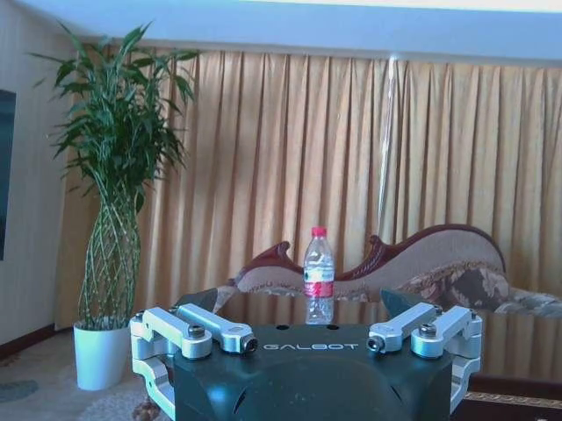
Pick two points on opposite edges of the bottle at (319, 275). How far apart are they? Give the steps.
Physical size ~ 6.3 cm
Opposite edges: (304, 275), (334, 275)
Apparent size = 334 - 304 = 30 px
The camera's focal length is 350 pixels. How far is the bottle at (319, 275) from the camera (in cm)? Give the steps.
Distance = focal length * physical size / apparent size = 350 * 6.3 / 30 = 73.5 cm
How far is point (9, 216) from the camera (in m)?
2.239
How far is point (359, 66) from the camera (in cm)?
271.8
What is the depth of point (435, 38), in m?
2.206
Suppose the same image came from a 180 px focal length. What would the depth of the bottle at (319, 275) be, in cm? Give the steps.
Distance = focal length * physical size / apparent size = 180 * 6.3 / 30 = 37.8 cm
